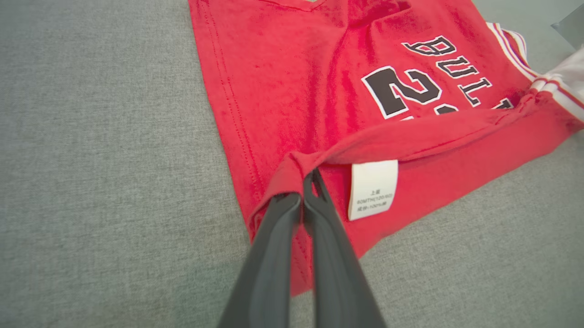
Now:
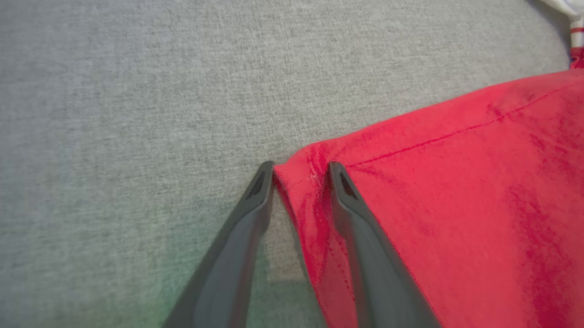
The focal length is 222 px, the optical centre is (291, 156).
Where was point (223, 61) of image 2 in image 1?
[184, 37]
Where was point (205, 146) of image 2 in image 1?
[168, 73]
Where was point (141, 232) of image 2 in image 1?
[126, 108]
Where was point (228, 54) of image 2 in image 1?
[188, 34]
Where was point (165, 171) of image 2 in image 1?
[144, 82]
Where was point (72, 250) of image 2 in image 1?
[85, 114]
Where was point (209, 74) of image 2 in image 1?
[176, 42]
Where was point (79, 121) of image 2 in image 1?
[100, 59]
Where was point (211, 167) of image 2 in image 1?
[170, 82]
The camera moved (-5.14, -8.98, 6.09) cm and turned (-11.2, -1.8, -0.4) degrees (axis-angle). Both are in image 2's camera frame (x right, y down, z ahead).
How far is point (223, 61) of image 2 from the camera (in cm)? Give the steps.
Match in image 1: (184, 37)
Lens distortion: small
Without the rotation = (184, 37) rotated by (11.2, 1.8, 0.4) degrees = (179, -25)
Disparity in y = -25 - 61 = -86 px
Pixels from centre = -25 - 156 = -181 px
Depth = (focal length * move down - pixels from centre * move ahead) / disparity = (222 * (-8.98) - (-181) * 6.09) / (-86) = (-1993.56 - (-1102.29)) / (-86) = -891.27 / (-86) = 10.4 cm
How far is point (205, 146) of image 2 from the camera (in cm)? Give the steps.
Match in image 1: (168, 73)
Lens distortion: small
Without the rotation = (168, 73) rotated by (11.2, 1.8, 0.4) degrees = (166, 20)
Disparity in y = 20 - 146 = -126 px
Pixels from centre = 20 - 156 = -136 px
Depth = (focal length * move down - pixels from centre * move ahead) / disparity = (222 * (-8.98) - (-136) * 6.09) / (-126) = (-1993.56 - (-828.24)) / (-126) = -1165.32 / (-126) = 9.2 cm
